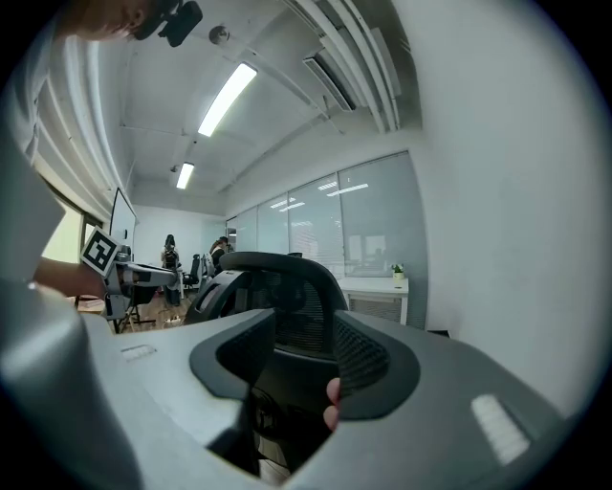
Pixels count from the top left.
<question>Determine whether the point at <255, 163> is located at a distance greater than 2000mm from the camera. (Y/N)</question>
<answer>Y</answer>
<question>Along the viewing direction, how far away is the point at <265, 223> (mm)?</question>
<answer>3125mm</answer>
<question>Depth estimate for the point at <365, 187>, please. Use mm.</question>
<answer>1803mm</answer>
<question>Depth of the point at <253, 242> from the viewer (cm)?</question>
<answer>338.6cm</answer>
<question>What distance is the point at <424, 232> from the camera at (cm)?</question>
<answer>136.5cm</answer>
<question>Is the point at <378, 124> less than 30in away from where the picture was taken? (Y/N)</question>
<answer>N</answer>
